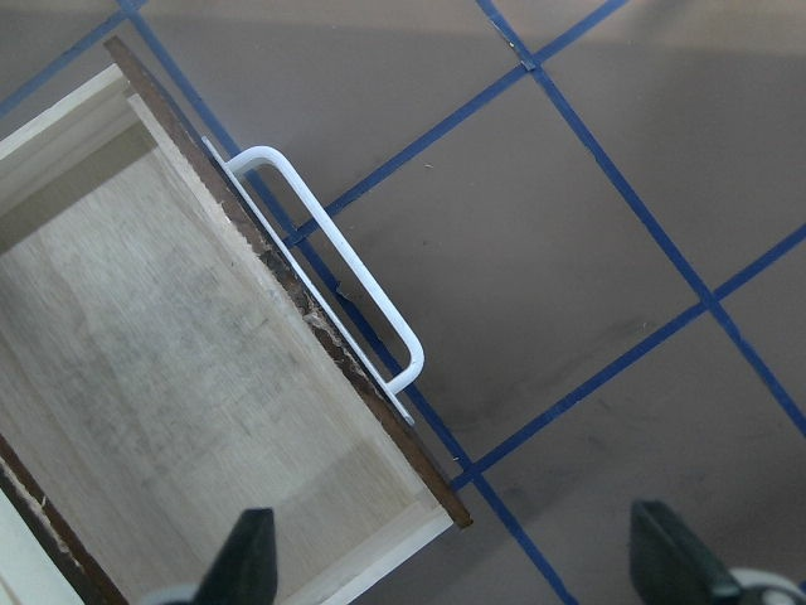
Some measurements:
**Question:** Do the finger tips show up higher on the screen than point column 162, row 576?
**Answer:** Yep

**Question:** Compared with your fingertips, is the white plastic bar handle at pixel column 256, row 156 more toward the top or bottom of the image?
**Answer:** Top

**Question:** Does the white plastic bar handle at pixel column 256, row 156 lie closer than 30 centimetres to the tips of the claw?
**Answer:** Yep

